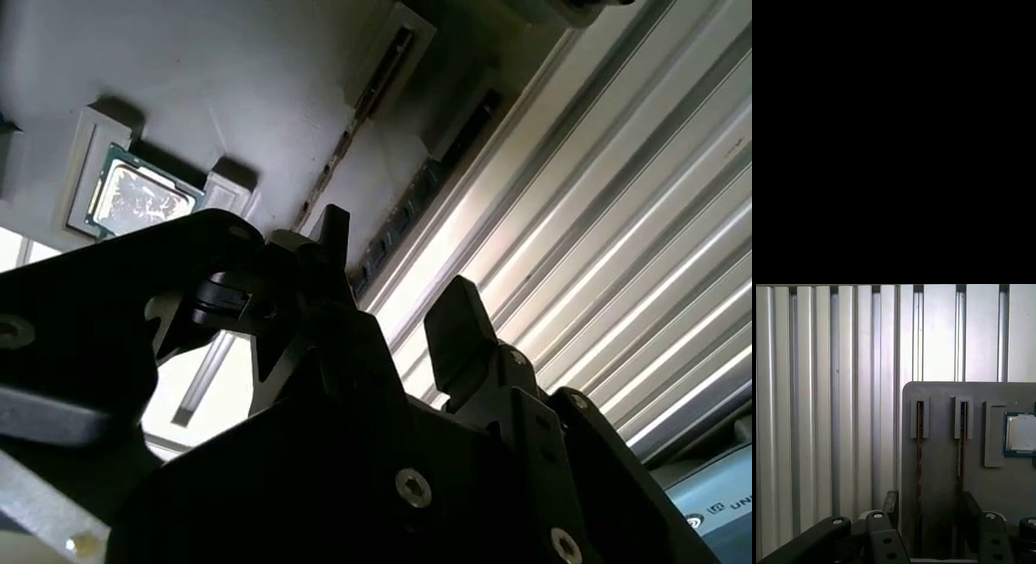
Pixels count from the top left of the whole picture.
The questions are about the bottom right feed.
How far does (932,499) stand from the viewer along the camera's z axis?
21.2 centimetres

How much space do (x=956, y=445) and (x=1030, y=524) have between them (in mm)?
111

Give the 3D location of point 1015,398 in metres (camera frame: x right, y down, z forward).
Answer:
(0.107, -0.023, 0.199)

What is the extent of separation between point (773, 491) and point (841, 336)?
0.166m

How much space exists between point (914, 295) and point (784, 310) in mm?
126

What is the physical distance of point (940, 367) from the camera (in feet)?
0.699

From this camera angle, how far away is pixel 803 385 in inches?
9.00

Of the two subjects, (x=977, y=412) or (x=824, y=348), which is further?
(x=824, y=348)

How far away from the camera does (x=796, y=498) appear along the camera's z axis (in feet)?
0.769

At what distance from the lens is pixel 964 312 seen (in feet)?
0.692

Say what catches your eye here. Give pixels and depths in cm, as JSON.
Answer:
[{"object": "bare slatted counter", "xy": [814, 400], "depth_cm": 22.9}]

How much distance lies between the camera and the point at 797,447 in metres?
0.232

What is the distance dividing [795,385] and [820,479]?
0.308 ft

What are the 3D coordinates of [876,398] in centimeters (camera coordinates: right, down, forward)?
(-1.9, -2.5, 22.2)

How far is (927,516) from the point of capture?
0.698ft

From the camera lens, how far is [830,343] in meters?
0.225

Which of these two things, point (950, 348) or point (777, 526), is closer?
point (950, 348)

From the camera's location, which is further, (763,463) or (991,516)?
(763,463)
